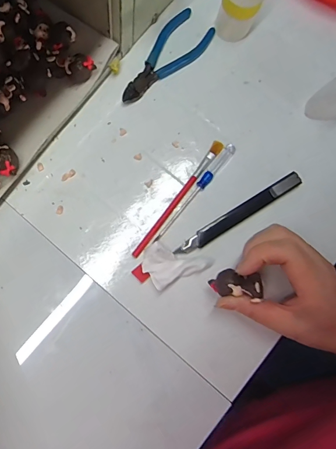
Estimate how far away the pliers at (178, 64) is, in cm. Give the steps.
Edge pixels: (191, 13), (122, 98)
Actual size across the line of sight ≈ 11.6 cm
Apparent size = sqrt((191 - 122)^2 + (98 - 13)^2) = 109 px
Focal length ≈ 360 px
Depth = focal length * actual size / apparent size = 360 * 11.6 / 109 = 38.3 cm
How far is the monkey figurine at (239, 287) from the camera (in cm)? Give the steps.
Edge pixels: (208, 281), (263, 289)
Actual size across the line of sight ≈ 4.8 cm
Apparent size = sqrt((263 - 208)^2 + (289 - 281)^2) = 56 px
Depth = focal length * actual size / apparent size = 360 * 4.8 / 56 = 30.9 cm
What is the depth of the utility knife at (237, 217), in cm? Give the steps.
Edge pixels: (175, 253), (298, 174)
Actual size across the line of sight ≈ 14.1 cm
Apparent size = sqrt((298 - 175)^2 + (253 - 174)^2) = 146 px
Depth = focal length * actual size / apparent size = 360 * 14.1 / 146 = 34.8 cm
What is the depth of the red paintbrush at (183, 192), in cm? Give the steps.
Edge pixels: (221, 142), (132, 255)
Actual size across the line of sight ≈ 14.2 cm
Apparent size = sqrt((221 - 132)^2 + (255 - 142)^2) = 144 px
Depth = focal length * actual size / apparent size = 360 * 14.2 / 144 = 35.5 cm
